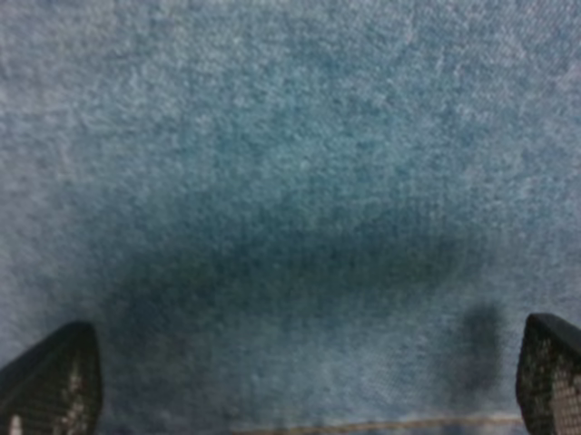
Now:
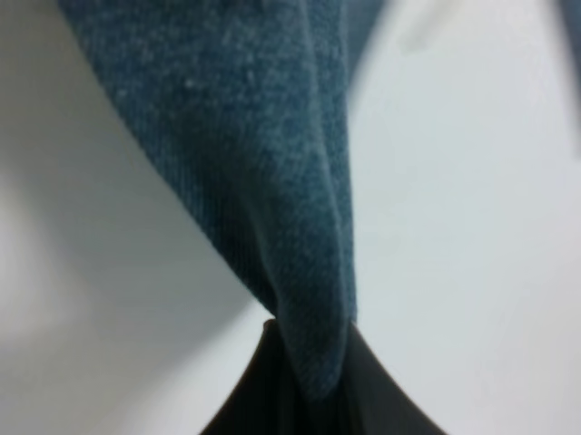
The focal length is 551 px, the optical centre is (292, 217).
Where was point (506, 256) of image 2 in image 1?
out of view
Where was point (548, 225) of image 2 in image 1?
out of view
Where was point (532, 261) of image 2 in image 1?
out of view
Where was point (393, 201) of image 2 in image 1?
out of view
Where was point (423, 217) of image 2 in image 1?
out of view
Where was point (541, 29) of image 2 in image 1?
out of view
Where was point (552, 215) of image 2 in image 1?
out of view
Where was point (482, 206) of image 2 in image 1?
out of view
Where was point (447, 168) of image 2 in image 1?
out of view
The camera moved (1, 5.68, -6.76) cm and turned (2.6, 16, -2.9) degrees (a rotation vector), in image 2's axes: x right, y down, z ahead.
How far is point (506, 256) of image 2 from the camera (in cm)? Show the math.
Same point in image 1: out of view, so can't triangulate
Depth by eye ≈ 30.0 cm
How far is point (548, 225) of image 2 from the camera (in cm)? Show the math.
Same point in image 1: out of view, so can't triangulate
Depth by eye ≈ 30.3 cm
